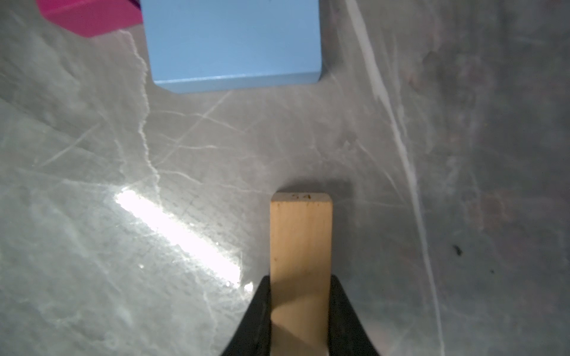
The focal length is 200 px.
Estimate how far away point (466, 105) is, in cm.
8.9
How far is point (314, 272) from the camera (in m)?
0.078
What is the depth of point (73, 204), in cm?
9.1
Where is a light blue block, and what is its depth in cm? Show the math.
Position in the image: (222, 45)
Endpoints: (147, 46), (320, 46)
Apparent size = 320 - 147 = 173 px
True size: about 6.0 cm
Distance from the camera = focal length * true size / apparent size = 200 * 6.0 / 173 = 6.9 cm
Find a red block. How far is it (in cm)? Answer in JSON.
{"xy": [90, 17], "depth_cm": 7.2}
